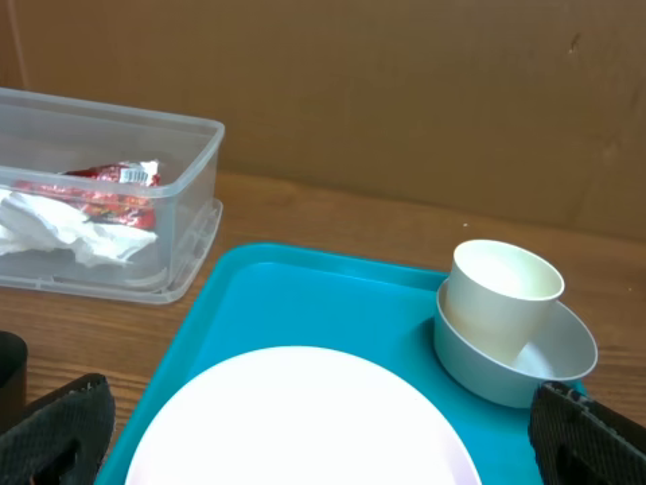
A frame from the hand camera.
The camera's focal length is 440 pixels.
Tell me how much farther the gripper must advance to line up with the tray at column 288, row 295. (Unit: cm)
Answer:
The tray at column 288, row 295 is 26.0cm ahead.
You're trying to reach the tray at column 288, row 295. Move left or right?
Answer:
left
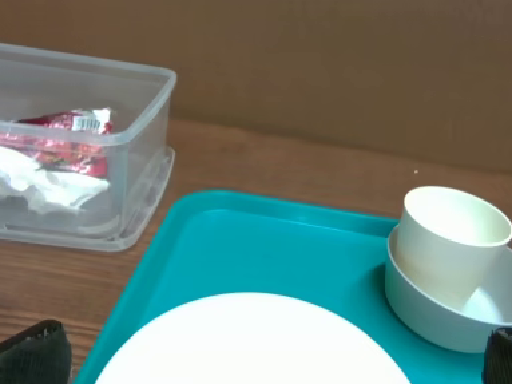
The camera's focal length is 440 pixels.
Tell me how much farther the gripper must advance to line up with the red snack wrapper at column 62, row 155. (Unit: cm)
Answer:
The red snack wrapper at column 62, row 155 is 22.7cm ahead.
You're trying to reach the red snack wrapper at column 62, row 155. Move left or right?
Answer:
left
